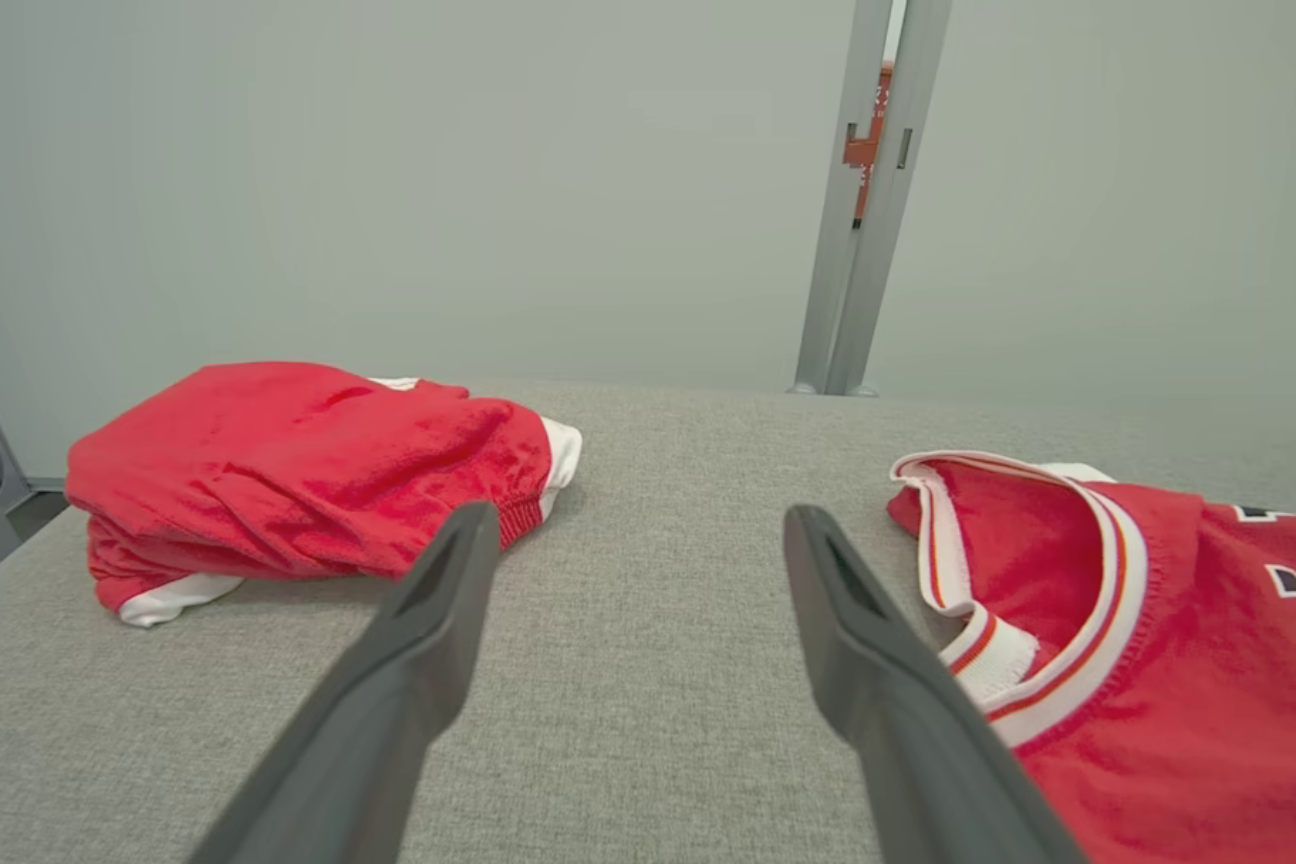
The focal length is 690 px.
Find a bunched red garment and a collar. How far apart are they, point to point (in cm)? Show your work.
Bunched red garment: at (306, 475), depth ≈ 25.9 cm
Collar: at (1033, 596), depth ≈ 25.7 cm
Offset in the image plane ≈ 27.6 cm
Depth offset = 25.9 − 25.7 = 0.2 cm
Distance = √(offset in the image plane² + depth offset²) = √(27.6² + 0.2²) = 27.6 cm
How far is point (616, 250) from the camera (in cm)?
69.7
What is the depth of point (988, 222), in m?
0.668
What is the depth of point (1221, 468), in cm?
37.2
